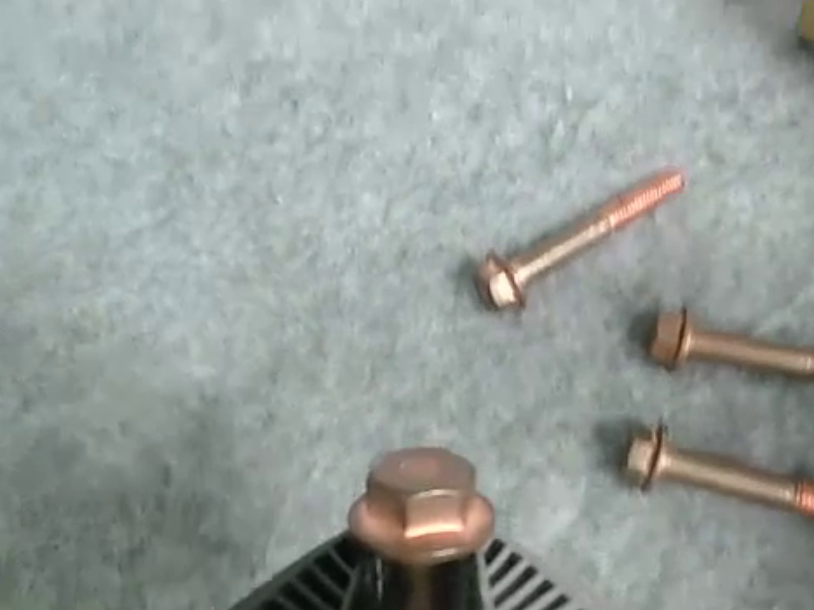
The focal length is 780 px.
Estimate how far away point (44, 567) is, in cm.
24.5
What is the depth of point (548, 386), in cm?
24.6
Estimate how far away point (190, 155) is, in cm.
28.7
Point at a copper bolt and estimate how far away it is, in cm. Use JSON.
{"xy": [502, 277], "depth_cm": 24.2}
